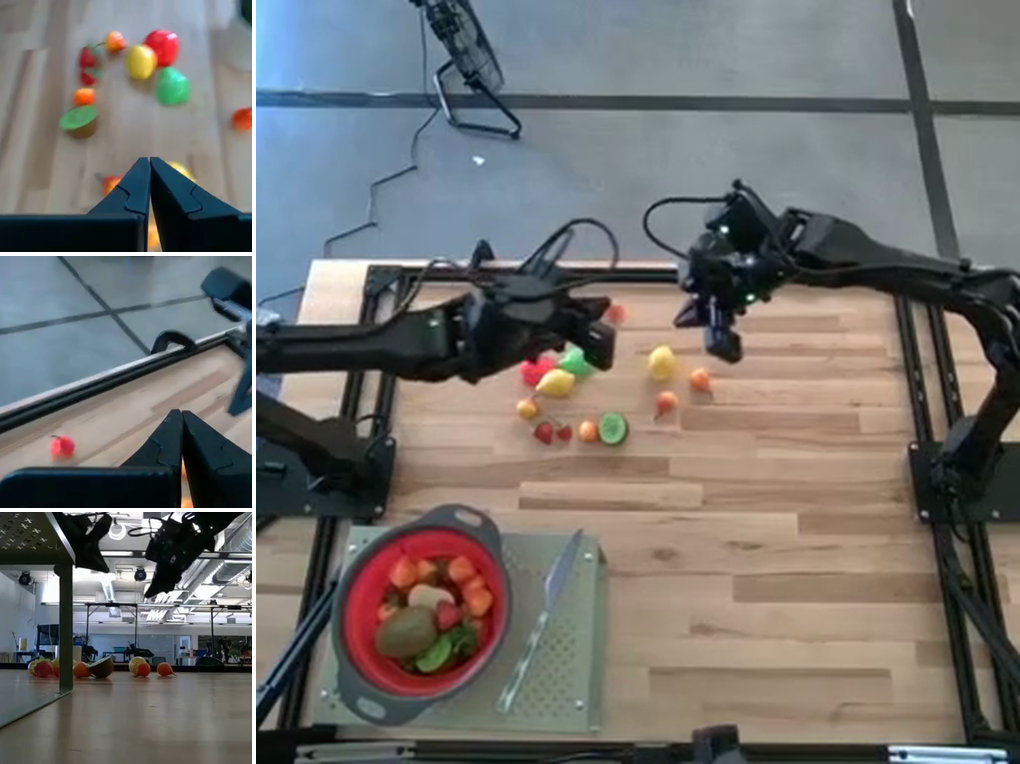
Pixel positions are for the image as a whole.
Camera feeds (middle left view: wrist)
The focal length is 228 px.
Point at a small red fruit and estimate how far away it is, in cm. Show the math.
Position in the image: (61, 445)
Opposite edges: (50, 448), (75, 448)
Size in the image = 75 − 50 = 25 px
Physical size ≈ 3.2 cm
Depth = focal length × physical size / size in the image = 228 × 3.2 / 25 = 29.2 cm
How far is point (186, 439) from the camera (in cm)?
8.5
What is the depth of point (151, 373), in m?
0.475
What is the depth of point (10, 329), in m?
1.615
